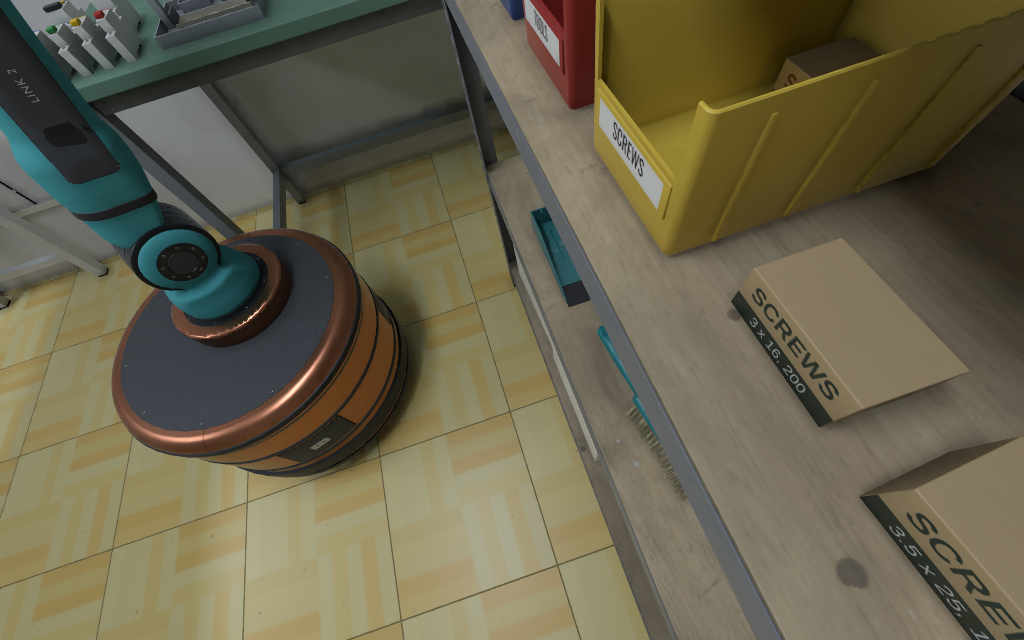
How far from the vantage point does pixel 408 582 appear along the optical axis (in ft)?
3.321

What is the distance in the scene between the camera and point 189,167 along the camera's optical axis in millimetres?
1538

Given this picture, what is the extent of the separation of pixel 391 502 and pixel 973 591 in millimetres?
1148

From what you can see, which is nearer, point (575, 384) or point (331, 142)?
point (575, 384)

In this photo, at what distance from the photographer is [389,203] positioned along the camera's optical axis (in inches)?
65.87

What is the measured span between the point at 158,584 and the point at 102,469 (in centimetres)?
46.4

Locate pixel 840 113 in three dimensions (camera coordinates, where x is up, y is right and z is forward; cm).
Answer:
(11.7, 18.6, 22.5)

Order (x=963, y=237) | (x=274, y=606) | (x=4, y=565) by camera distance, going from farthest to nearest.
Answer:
(x=4, y=565), (x=274, y=606), (x=963, y=237)

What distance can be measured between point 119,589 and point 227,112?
1.491 metres

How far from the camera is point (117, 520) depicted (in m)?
1.194

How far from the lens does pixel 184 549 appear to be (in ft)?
3.696

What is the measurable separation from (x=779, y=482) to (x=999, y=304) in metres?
0.195

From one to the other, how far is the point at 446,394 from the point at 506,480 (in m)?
0.317

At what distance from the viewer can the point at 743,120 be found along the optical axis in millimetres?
207

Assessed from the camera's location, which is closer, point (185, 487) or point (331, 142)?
point (185, 487)

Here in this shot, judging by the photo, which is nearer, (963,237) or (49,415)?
(963,237)

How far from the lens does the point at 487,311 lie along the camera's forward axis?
4.455ft

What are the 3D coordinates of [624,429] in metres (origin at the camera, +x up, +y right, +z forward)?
(-0.176, 0.180, 0.636)

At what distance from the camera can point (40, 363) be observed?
1.524 metres

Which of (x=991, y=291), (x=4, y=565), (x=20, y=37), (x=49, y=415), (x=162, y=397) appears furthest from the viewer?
(x=49, y=415)

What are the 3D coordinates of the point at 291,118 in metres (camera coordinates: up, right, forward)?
(0.762, -0.834, 1.500)

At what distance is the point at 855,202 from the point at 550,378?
0.958 meters

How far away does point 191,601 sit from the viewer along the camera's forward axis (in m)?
1.061
